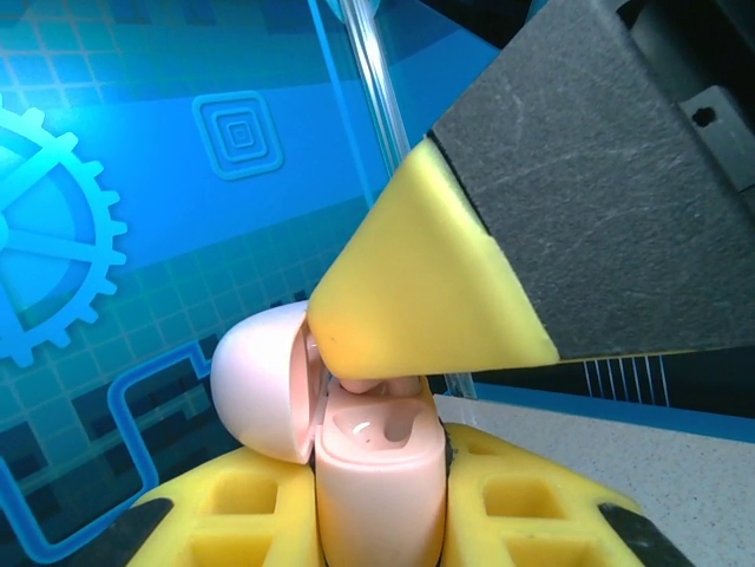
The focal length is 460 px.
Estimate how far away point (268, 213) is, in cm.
66.5
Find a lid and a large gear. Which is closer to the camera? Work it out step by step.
Lid: pixel (268, 377), depth: about 6.9 cm
Large gear: pixel (56, 150), depth: about 49.4 cm
Comparison: 6.9 < 49.4
Closer: lid
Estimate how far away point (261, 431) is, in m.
0.070
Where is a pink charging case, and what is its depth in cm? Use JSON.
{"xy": [379, 440], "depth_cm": 7.0}
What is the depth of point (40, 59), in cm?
48.8
